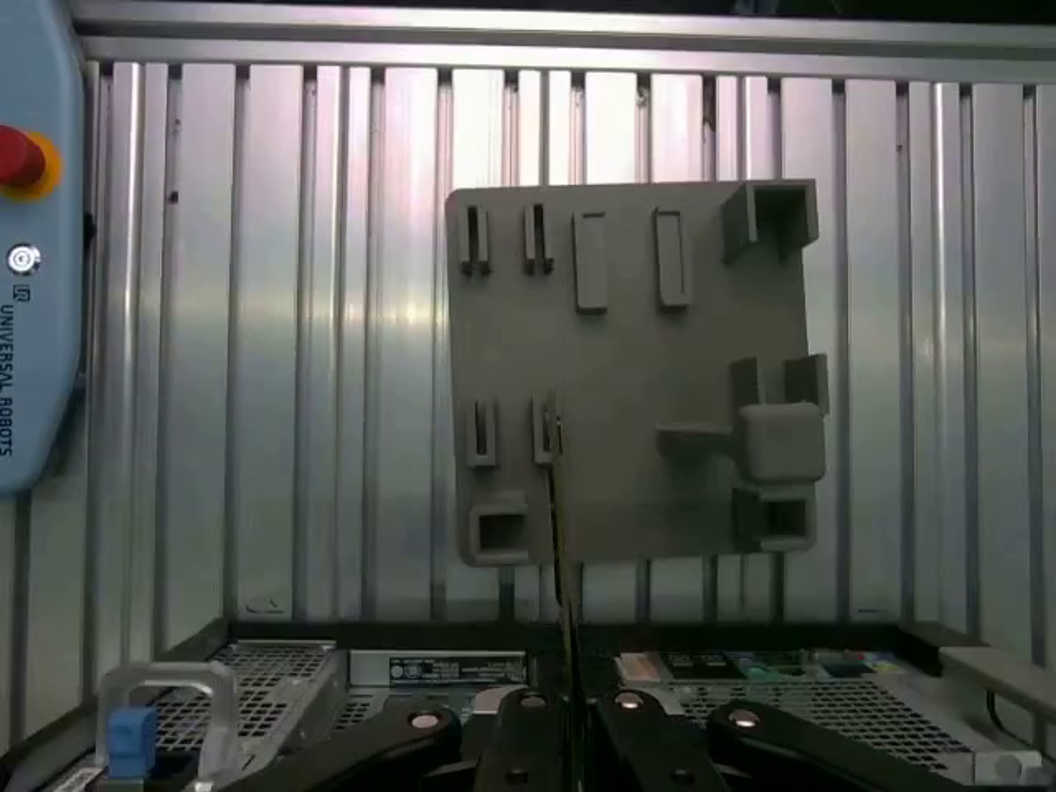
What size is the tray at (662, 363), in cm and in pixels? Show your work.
Physical span: about 21.4 cm
Edge pixels: (631, 185), (646, 556)
Apparent span = sqrt((646 - 631)^2 + (556 - 185)^2) = 371 px
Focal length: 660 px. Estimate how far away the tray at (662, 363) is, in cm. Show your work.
Distance from the camera = focal length * physical span / apparent span = 660 * 21.4 / 371 = 38.1 cm
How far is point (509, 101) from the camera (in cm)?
39.1
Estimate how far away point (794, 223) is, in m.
0.359
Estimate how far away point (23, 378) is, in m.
0.339
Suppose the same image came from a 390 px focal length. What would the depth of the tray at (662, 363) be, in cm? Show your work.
Distance from the camera = focal length * physical span / apparent span = 390 * 21.4 / 371 = 22.5 cm
